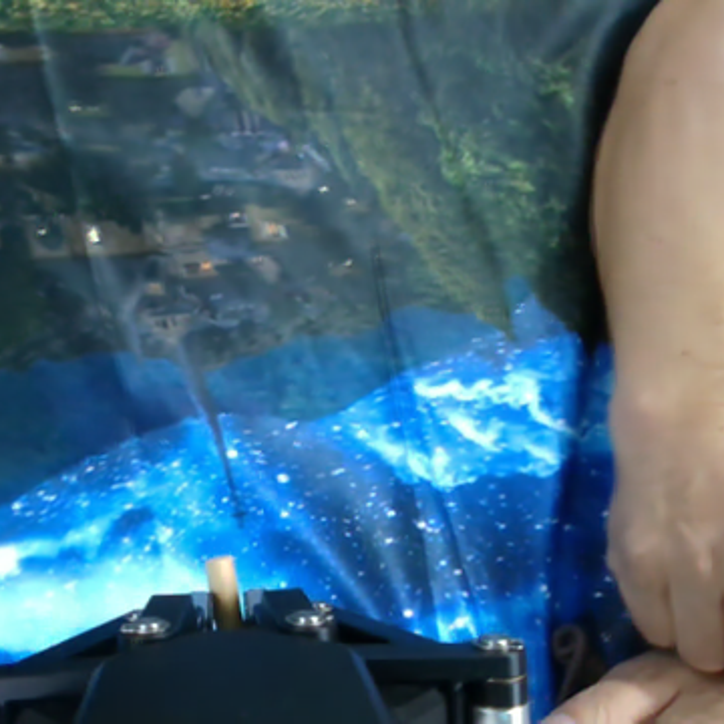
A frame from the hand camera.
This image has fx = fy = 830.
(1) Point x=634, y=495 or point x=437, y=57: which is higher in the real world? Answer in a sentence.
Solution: It's point x=634, y=495.
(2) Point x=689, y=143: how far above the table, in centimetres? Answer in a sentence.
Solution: It's 8.2 centimeters up.
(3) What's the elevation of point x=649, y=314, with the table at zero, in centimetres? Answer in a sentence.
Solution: It's 7.0 centimeters up.
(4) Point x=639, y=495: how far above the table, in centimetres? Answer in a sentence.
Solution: It's 7.8 centimeters up.
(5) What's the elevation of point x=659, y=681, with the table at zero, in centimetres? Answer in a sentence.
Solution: Its height is 7.0 centimeters.
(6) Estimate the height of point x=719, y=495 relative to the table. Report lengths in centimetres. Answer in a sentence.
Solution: Its height is 11.4 centimeters.
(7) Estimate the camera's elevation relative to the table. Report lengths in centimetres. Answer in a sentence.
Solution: The camera is at 38.6 centimeters.
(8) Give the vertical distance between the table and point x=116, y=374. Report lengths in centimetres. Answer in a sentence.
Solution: It's 0.0 centimeters up.
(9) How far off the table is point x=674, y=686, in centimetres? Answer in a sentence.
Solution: It's 7.4 centimeters up.
